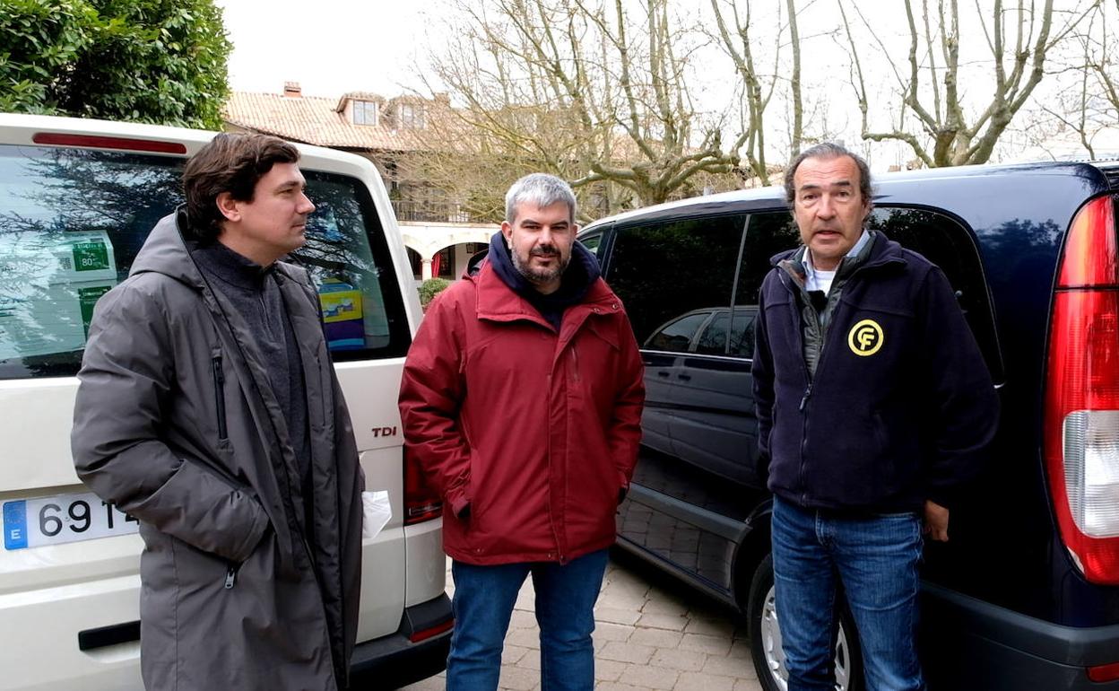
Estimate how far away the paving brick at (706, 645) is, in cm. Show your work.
Opposite edges: (678, 643), (732, 644)
Physical size: about 24.2 cm
Size in the image = sqrt((732 - 678)^2 + (644 - 643)^2) = 54 px
Focal length: about 820 px
Depth = focal length * physical size / size in the image = 820 * 24.2 / 54 = 367.5 cm
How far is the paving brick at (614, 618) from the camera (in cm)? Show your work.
Opposite edges: (594, 615), (640, 617)
Physical size: about 22.6 cm
Size in the image = sqrt((640 - 594)^2 + (617 - 615)^2) = 46 px
Depth = focal length * physical size / size in the image = 820 * 22.6 / 46 = 402.9 cm
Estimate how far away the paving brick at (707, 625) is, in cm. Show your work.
Opposite edges: (686, 624), (735, 631)
Physical size: about 23.3 cm
Size in the image = sqrt((735 - 686)^2 + (631 - 624)^2) = 49 px
Depth = focal length * physical size / size in the image = 820 * 23.3 / 49 = 389.9 cm
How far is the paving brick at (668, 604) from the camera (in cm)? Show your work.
Opposite edges: (644, 600), (686, 618)
Physical size: about 22.9 cm
Size in the image = sqrt((686 - 644)^2 + (618 - 600)^2) = 46 px
Depth = focal length * physical size / size in the image = 820 * 22.9 / 46 = 408.2 cm
